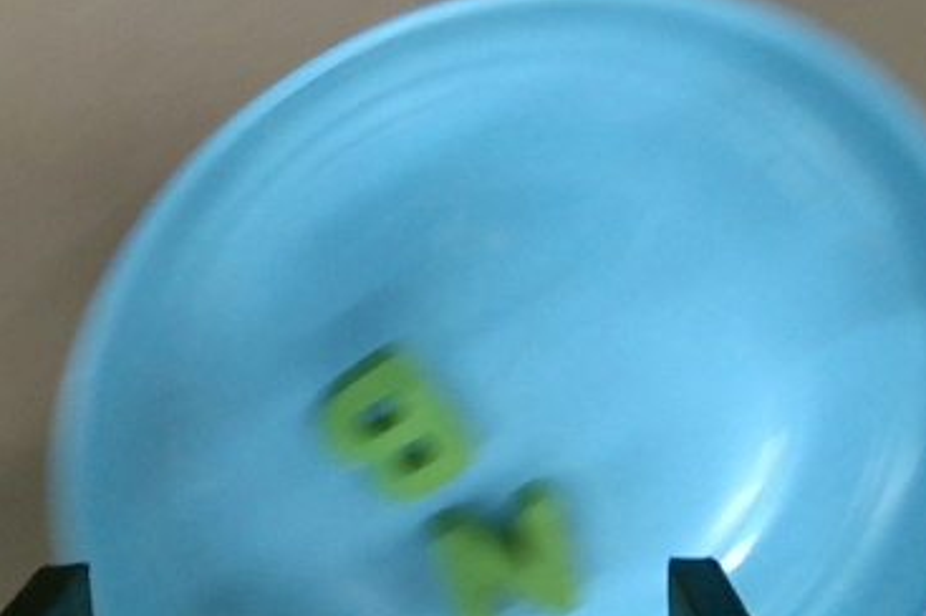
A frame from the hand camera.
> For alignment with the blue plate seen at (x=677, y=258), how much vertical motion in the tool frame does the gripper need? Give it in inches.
1.8 inches up
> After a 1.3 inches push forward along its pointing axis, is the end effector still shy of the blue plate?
yes
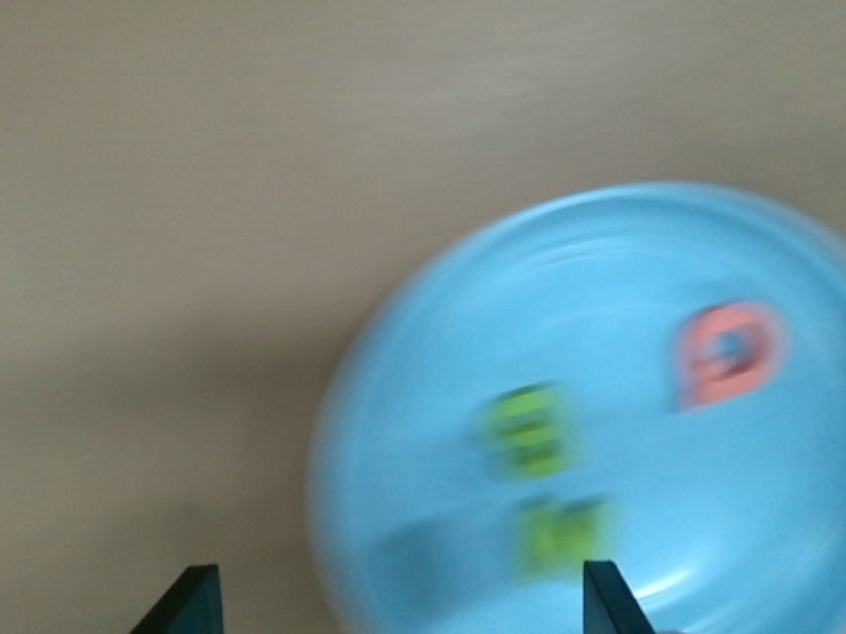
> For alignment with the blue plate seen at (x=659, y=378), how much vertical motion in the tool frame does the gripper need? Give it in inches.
1.7 inches up
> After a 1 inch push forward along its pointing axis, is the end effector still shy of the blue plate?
yes
